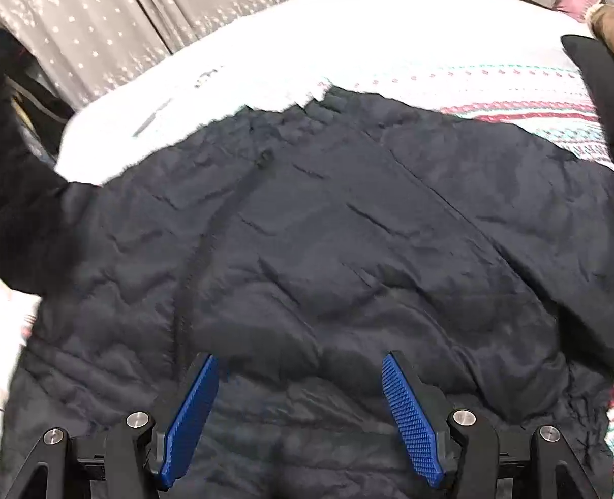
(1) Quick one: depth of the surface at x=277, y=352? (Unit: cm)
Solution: About 18.3 centimeters from the camera.
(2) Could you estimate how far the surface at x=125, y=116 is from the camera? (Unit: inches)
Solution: Approximately 25.6 inches.
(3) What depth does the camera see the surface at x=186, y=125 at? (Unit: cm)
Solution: Close to 46.1 centimeters.
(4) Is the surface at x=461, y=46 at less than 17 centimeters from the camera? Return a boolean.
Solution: false
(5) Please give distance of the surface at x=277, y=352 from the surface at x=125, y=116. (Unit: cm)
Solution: About 76.4 centimeters apart.
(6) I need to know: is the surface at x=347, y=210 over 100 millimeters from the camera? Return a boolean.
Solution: true
